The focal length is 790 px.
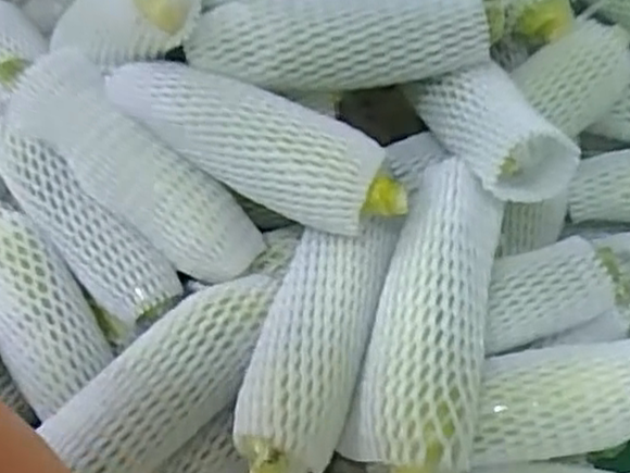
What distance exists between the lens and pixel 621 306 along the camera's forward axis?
553mm

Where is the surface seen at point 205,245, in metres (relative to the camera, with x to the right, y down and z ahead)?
(-0.079, 0.006, 0.568)

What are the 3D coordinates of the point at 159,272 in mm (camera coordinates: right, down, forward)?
(-112, 26, 564)

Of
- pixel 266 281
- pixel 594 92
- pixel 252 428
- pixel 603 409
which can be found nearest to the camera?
pixel 252 428

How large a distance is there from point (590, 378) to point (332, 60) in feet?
0.899

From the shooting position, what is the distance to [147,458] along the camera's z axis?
18.87 inches

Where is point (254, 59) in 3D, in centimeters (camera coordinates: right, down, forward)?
(-4.1, -12.1, 54.1)

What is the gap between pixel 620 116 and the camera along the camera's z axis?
0.646 metres

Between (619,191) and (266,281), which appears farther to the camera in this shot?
(619,191)

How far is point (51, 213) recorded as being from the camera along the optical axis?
584 mm

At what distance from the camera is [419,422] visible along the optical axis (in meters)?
0.442

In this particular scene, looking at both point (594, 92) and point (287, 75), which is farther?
point (594, 92)

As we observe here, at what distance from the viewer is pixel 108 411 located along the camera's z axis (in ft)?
1.561

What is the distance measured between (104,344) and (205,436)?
0.108 m

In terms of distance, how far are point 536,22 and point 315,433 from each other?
0.370 meters

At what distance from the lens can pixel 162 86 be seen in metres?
0.561

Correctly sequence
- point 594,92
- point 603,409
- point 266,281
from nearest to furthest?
point 603,409 < point 266,281 < point 594,92

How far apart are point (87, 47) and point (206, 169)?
138 mm

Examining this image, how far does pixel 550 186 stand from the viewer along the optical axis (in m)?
0.505

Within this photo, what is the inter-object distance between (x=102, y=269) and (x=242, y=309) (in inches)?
4.43

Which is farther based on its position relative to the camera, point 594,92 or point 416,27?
point 594,92

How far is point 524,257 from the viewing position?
0.568 m

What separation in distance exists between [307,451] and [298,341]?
66 millimetres
